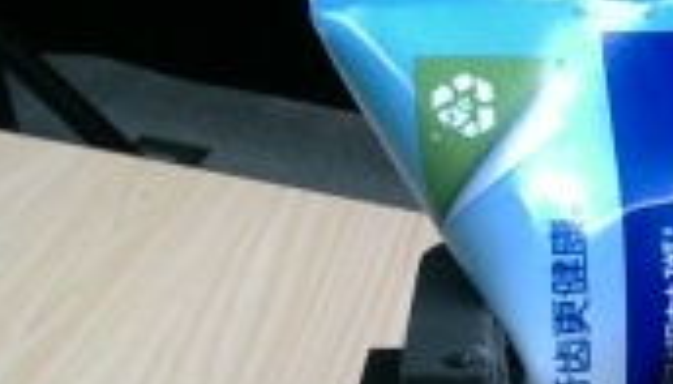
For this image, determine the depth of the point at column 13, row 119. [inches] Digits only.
63.1
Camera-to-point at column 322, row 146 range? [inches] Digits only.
61.2
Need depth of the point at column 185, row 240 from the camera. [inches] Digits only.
16.6
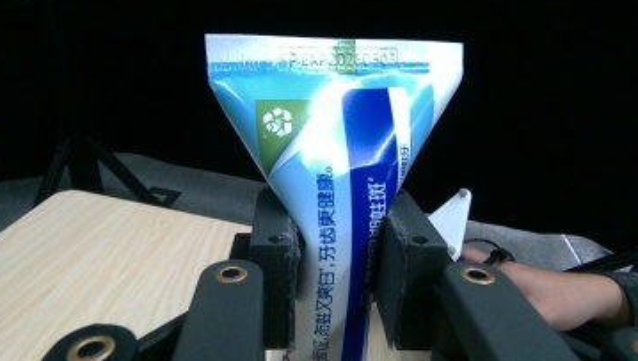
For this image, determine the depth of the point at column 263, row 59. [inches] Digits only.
3.4
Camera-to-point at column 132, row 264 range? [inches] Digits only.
16.8
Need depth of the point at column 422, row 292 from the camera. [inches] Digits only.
3.1
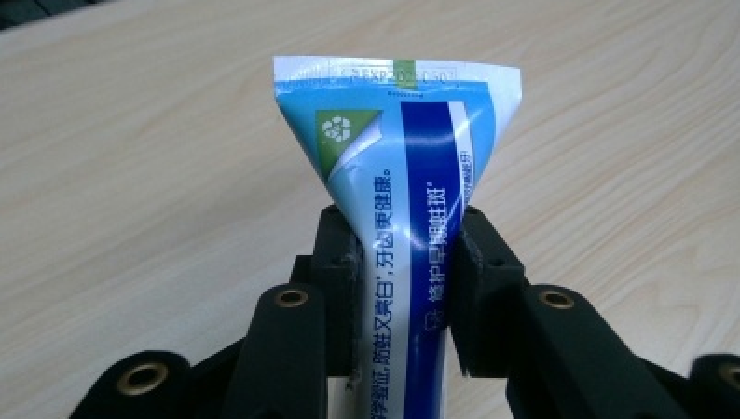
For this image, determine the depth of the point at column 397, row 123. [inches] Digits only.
3.3
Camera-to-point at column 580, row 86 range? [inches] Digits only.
11.2
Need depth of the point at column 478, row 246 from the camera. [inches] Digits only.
3.1
